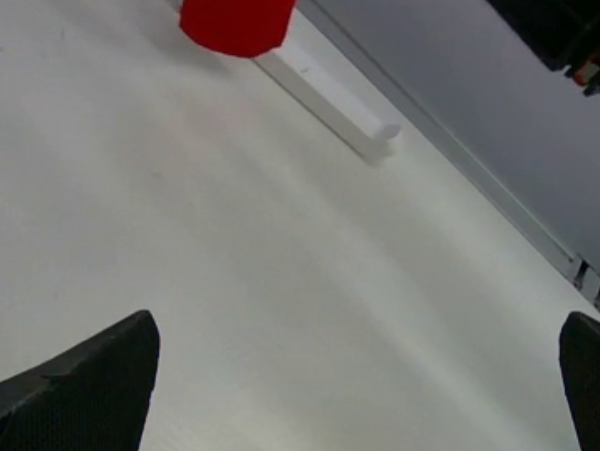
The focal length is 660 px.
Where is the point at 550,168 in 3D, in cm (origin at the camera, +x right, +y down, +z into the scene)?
(25.9, -5.9, 65.9)

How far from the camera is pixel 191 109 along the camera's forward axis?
1.572ft

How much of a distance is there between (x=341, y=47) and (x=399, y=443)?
372 mm

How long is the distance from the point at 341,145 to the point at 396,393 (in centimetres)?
20.5

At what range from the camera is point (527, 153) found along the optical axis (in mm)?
663

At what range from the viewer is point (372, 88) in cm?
59.2

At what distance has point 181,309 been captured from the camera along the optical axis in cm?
39.6

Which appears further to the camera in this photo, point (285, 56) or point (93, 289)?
point (285, 56)

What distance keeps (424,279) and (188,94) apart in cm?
22.2

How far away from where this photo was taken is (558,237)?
656 mm

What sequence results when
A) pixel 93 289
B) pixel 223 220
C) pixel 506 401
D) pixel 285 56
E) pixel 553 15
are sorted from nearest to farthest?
1. pixel 553 15
2. pixel 93 289
3. pixel 223 220
4. pixel 506 401
5. pixel 285 56

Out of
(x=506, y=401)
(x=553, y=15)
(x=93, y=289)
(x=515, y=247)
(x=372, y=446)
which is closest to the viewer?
(x=553, y=15)

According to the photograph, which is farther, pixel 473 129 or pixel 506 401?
pixel 473 129

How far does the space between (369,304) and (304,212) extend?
8.1 centimetres

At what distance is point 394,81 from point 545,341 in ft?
0.952

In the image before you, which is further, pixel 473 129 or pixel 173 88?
pixel 473 129

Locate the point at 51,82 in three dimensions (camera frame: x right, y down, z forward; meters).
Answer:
(-0.155, -0.089, 0.436)

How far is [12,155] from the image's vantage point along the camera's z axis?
1.306 ft

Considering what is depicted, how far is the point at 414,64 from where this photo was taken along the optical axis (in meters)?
0.678

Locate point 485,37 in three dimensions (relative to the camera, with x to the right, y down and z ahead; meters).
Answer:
(0.179, -0.181, 0.625)

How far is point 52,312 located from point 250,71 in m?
0.253

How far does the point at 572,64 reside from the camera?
0.988 ft

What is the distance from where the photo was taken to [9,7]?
1.481ft
